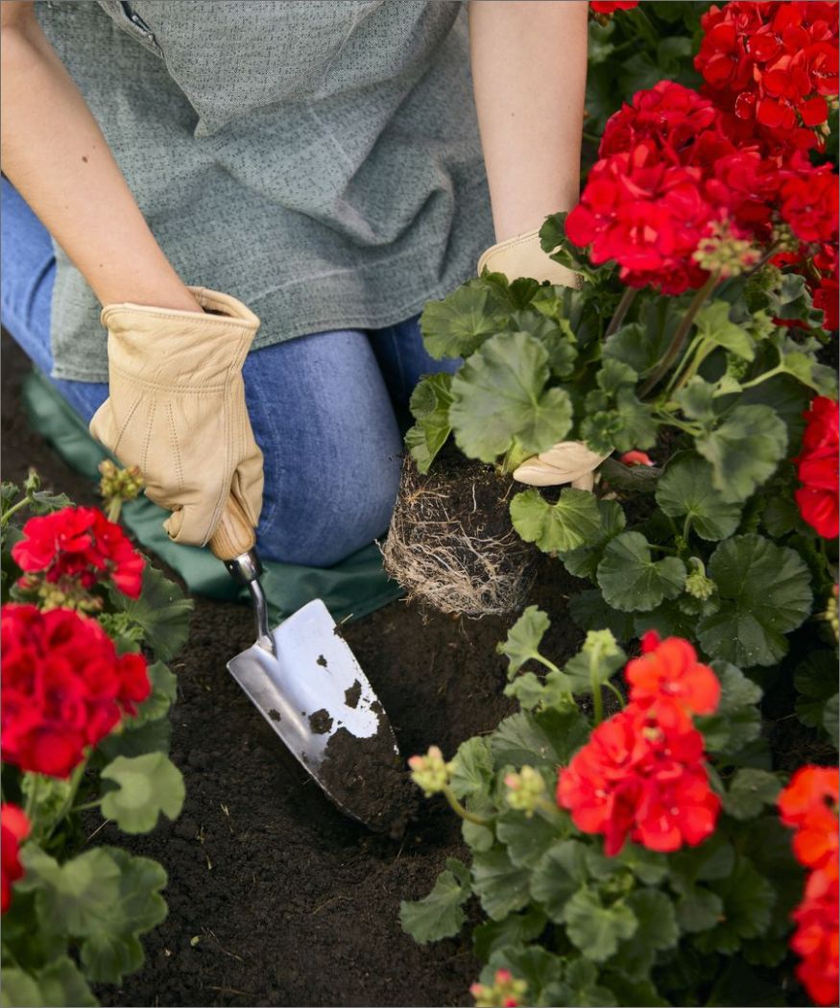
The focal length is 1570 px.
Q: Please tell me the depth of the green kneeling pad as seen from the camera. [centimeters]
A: Looks like 124.3 cm.
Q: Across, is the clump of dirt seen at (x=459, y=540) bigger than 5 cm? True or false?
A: true
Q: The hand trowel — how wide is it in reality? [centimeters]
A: It's about 7.6 cm across.
